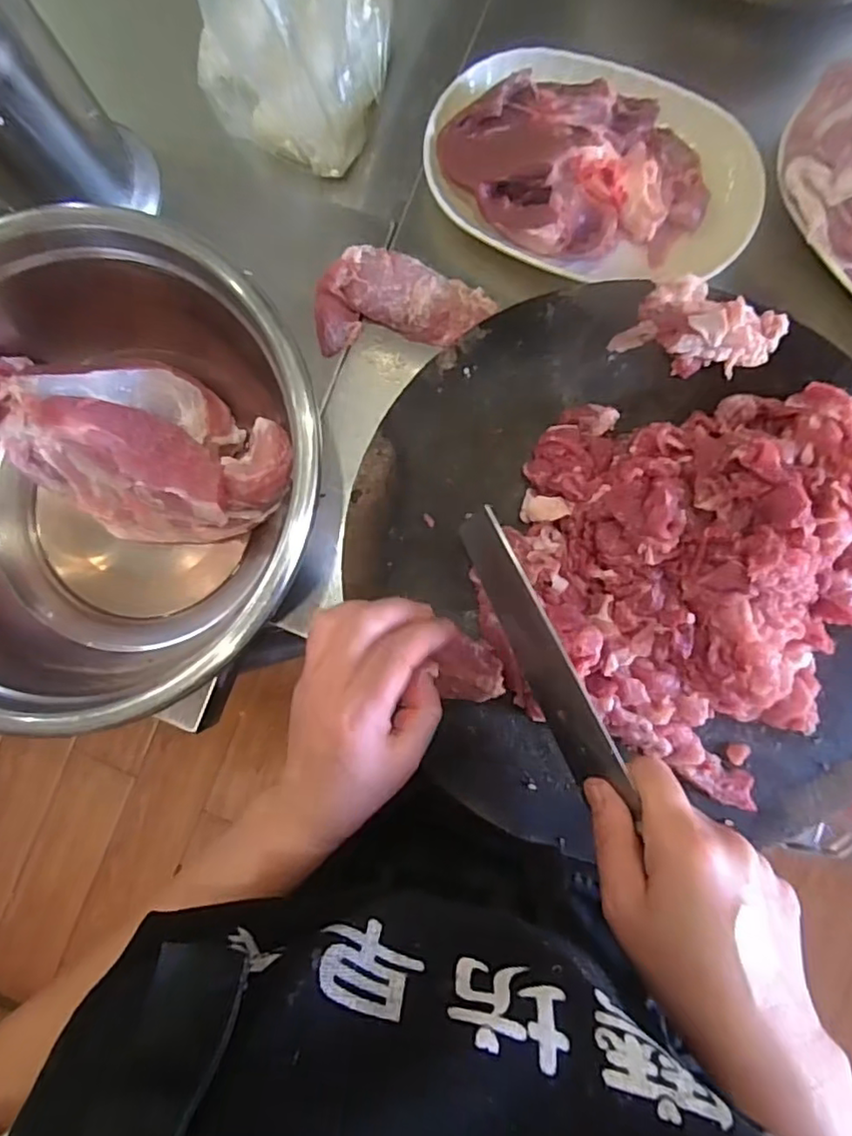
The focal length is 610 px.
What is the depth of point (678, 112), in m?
0.382
